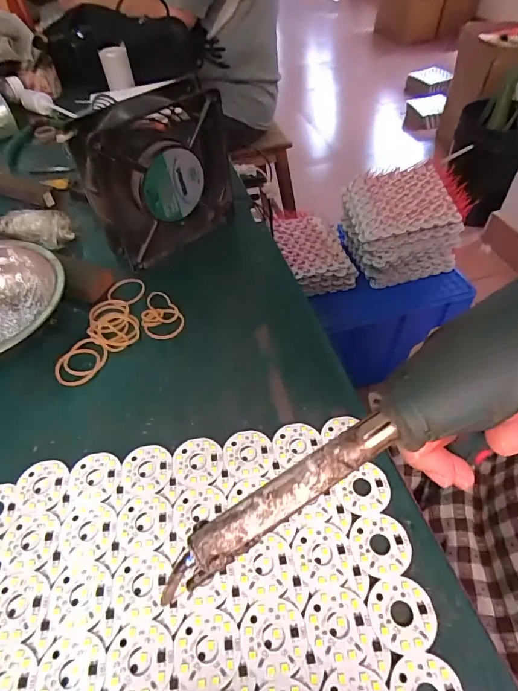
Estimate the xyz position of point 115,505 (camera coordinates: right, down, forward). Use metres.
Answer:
(-0.082, 0.091, 0.234)

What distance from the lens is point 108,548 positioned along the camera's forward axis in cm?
21.8

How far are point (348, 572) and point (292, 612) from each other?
33 mm

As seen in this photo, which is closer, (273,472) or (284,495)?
(284,495)

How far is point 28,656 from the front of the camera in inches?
7.47

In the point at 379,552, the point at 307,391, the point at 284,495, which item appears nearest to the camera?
the point at 284,495

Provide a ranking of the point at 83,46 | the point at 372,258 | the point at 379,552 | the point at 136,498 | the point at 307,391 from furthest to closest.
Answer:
the point at 372,258, the point at 83,46, the point at 307,391, the point at 136,498, the point at 379,552

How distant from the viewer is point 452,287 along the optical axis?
1.018 meters

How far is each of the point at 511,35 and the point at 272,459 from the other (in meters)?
2.189

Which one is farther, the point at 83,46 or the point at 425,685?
the point at 83,46

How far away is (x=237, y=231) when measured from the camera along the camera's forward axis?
40.1 cm

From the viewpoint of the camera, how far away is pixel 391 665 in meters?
0.182

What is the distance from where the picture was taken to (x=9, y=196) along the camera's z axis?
0.466 m

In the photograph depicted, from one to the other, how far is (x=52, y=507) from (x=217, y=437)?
101 millimetres

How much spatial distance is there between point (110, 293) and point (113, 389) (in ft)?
0.332

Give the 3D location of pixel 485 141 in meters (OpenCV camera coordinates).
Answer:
(0.807, -0.727, 1.458)

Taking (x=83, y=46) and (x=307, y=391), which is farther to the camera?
(x=83, y=46)

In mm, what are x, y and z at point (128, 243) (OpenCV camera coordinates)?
(-112, -88, 351)

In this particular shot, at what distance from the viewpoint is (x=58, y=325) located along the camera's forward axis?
33.0 centimetres

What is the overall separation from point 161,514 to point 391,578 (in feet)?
0.409

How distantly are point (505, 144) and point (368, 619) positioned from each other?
1.724 meters

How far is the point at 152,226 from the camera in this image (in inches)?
13.97

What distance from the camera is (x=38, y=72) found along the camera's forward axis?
63.8 cm
